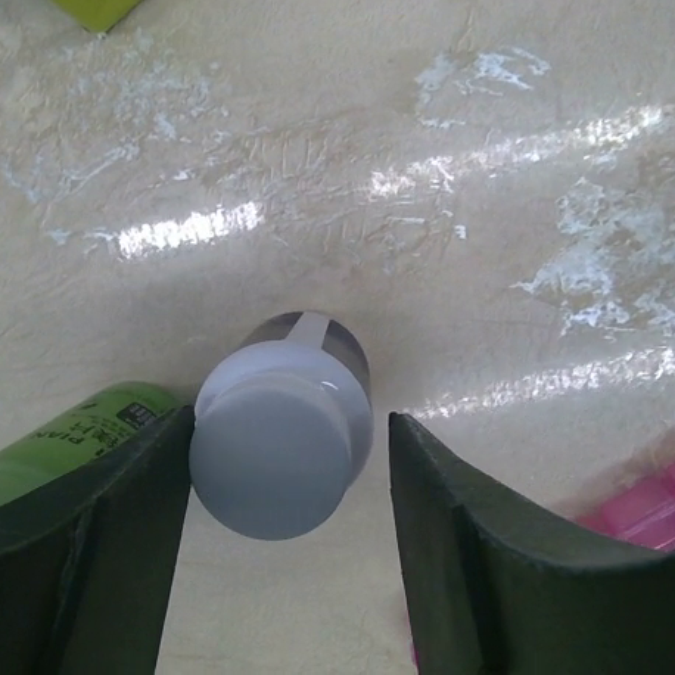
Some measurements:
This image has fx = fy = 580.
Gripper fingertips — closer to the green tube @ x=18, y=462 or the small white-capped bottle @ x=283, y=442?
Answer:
The small white-capped bottle.
